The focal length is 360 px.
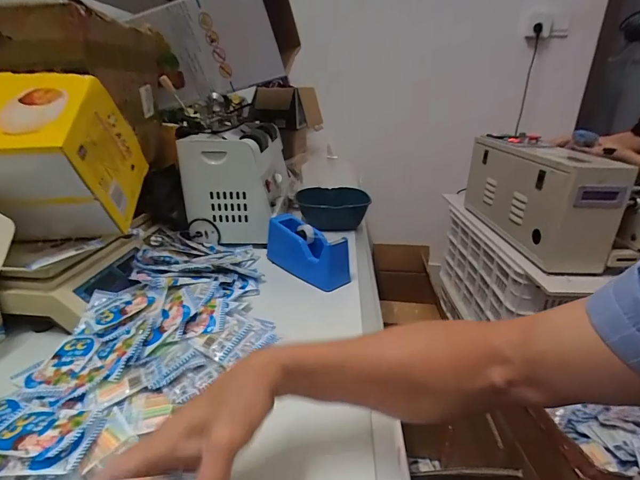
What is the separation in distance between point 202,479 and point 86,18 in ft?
2.160

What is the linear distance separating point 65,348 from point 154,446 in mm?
321

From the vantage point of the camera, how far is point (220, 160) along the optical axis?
2.677 feet

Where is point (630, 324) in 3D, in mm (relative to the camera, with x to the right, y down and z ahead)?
(204, 55, 238)

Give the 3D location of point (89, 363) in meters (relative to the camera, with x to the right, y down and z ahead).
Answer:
(-0.300, 0.161, 0.472)

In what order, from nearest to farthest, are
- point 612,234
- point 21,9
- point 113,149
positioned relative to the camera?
point 21,9
point 113,149
point 612,234

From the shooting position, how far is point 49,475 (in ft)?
1.148

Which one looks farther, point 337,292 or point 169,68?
point 169,68

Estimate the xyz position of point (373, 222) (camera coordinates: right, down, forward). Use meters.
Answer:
(0.273, -0.088, 1.848)

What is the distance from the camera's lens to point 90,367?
462 millimetres

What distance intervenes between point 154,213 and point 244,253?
21.7cm

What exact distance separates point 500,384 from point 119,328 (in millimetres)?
480

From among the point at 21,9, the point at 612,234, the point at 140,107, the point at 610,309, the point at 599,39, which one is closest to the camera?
the point at 610,309

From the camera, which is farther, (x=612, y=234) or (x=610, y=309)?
(x=612, y=234)

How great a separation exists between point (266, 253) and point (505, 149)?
2.623 feet

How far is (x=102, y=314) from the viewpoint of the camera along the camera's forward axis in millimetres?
531

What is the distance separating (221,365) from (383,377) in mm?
223

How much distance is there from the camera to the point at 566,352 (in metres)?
0.279

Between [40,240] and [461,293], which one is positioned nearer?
[40,240]

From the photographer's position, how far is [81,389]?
43.5 centimetres

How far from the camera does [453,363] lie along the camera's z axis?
323 mm

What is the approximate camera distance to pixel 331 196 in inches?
44.95

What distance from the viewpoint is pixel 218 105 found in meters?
0.957
